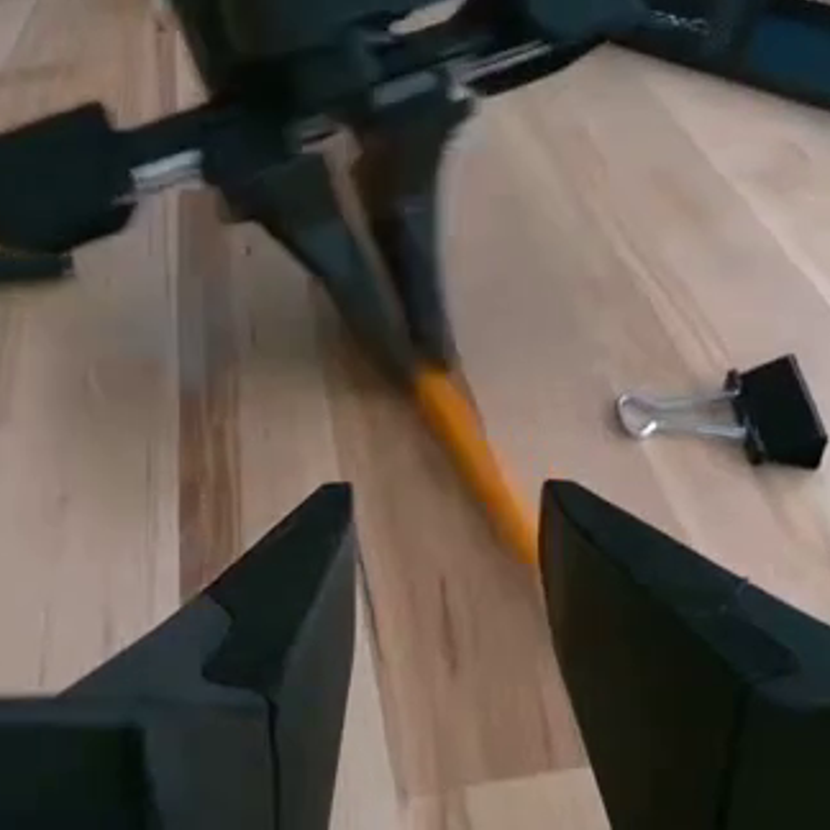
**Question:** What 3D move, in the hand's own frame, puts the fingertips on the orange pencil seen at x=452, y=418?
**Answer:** right by 0.4 inches, down by 1.6 inches, forward by 4.8 inches

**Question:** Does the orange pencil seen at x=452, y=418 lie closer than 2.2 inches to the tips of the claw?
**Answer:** no

